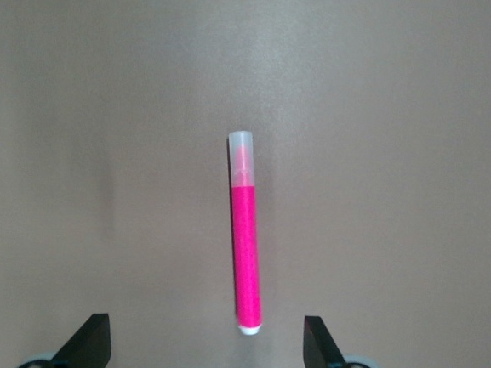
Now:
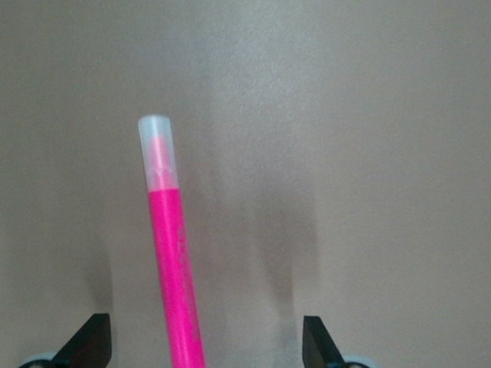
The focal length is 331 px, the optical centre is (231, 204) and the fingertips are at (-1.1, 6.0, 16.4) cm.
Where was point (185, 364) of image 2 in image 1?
[250, 314]
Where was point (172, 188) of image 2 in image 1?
[251, 185]
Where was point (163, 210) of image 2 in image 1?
[244, 201]
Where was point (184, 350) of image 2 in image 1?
[250, 304]
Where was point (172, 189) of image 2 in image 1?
[251, 186]
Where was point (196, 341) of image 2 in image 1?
[257, 299]
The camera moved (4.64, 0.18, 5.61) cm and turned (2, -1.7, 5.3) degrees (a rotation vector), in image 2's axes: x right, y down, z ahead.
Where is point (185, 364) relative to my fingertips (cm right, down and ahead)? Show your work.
Same point in image 1: (250, 314)
Lens distortion: small
Without the rotation = (250, 314) rotated by (-2, 1.7, -5.3) degrees = (271, 325)
Parallax in x = 271 - 185 = 86 px
Pixels from centre = 271 - 231 = 40 px
Depth = (focal length · move right - pixels from centre · move ahead) / parallax = (331 · 4.64 - 40 · 5.61) / 86 = (1535.84 - 224.4) / 86 = 1311.44 / 86 = 15.2 cm
Right of the camera = (x - centre x) · depth / focal length = (185 - 231) · 15.2 / 331 = -2.1 cm
Down from the camera = (y - centre y) · depth / focal length = (364 - 204) · 15.2 / 331 = 7.3 cm
From the fingertips = (right, down, depth) - fingertips = (-2.1, 7.3, 15.2) - (-1.1, 6.0, 16.4) = (-1.0, 1.3, -1.2) cm
If I closed now, would that point be between the fingertips? maybe
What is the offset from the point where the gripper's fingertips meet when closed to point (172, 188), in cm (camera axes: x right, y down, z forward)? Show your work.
Same point in image 1: (251, 185)
Lens distortion: small
Without the rotation = (251, 185) rotated by (-2, 1.7, -5.3) degrees = (260, 194)
Parallax in x = 260 - 172 = 88 px
Pixels from centre = 260 - 231 = 29 px
Depth = (focal length · move right - pixels from centre · move ahead) / parallax = (331 · 4.64 - 29 · 5.61) / 88 = (1535.84 - 162.69) / 88 = 1373.15 / 88 = 15.6 cm
Right of the camera = (x - centre x) · depth / focal length = (172 - 231) · 15.6 / 331 = -2.8 cm
Down from the camera = (y - centre y) · depth / focal length = (188 - 204) · 15.6 / 331 = -0.8 cm
From the fingertips = (right, down, depth) - fingertips = (-2.8, -0.8, 15.6) - (-1.1, 6.0, 16.4) = (-1.7, -6.8, -0.8) cm
If I closed now, would that point be between the fingertips? no
